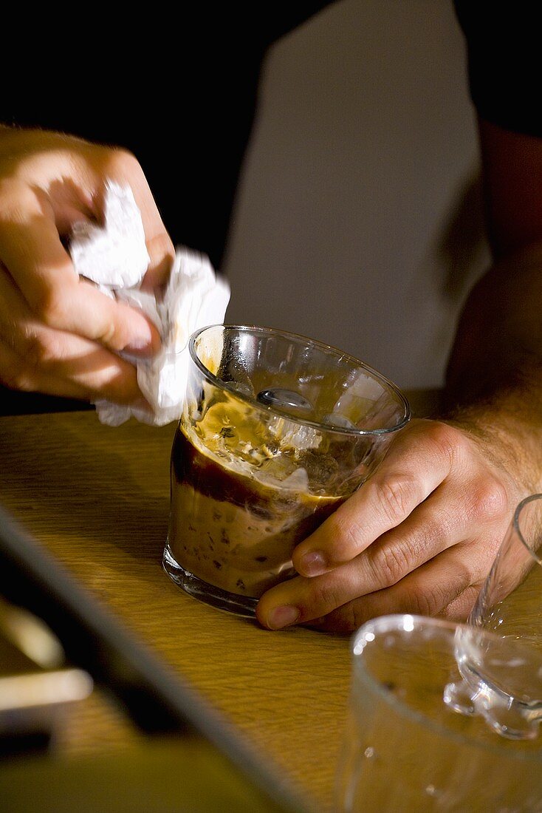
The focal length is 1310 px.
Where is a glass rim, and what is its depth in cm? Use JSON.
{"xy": [285, 414], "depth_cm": 45.6}
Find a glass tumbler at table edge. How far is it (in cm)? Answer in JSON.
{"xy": [266, 456], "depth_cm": 47.0}
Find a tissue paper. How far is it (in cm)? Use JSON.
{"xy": [170, 314], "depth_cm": 48.8}
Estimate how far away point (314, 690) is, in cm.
45.1
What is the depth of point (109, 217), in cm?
48.2
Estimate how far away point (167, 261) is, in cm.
50.1
